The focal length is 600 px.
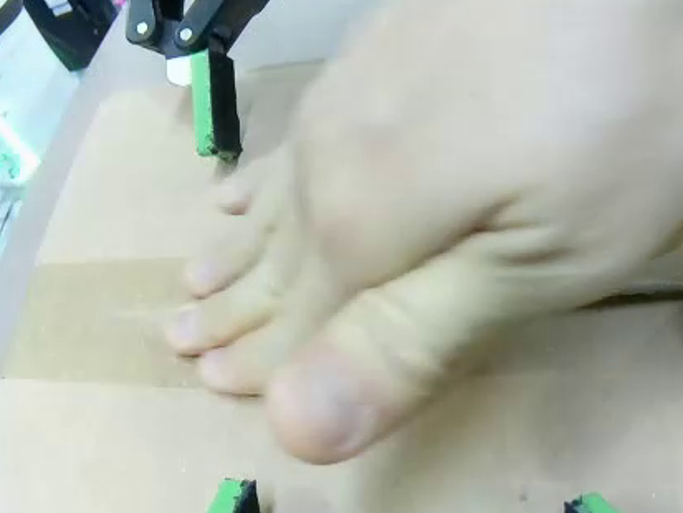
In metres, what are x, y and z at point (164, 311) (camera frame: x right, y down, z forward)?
(-0.059, 0.018, 0.193)

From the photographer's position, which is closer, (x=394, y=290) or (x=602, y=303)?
(x=394, y=290)

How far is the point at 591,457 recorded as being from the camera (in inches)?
5.52

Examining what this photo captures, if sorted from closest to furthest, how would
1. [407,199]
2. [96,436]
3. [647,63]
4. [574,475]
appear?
[647,63] → [407,199] → [574,475] → [96,436]

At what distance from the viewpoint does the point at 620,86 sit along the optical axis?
0.079 m

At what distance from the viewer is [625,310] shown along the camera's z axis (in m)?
0.162

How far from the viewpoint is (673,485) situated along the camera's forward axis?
0.129 metres

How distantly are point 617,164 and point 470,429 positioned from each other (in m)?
0.092

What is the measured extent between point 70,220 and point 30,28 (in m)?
0.482

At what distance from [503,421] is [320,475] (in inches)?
2.03

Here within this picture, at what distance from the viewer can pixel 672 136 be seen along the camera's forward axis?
80mm

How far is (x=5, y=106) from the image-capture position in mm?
576

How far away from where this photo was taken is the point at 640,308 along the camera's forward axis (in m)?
0.161

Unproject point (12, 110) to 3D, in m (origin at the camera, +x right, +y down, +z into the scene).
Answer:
(-0.363, -0.167, 0.583)

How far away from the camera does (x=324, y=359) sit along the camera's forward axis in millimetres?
102

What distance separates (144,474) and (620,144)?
0.152m

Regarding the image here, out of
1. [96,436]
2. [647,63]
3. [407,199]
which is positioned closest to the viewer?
[647,63]

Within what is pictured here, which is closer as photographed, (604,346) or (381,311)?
(381,311)

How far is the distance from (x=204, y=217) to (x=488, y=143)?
0.143 meters

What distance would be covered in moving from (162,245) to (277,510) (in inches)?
4.10

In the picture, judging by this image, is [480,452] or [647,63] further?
[480,452]

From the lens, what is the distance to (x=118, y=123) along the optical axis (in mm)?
260

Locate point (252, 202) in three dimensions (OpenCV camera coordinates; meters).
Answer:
(-0.031, -0.019, 0.203)
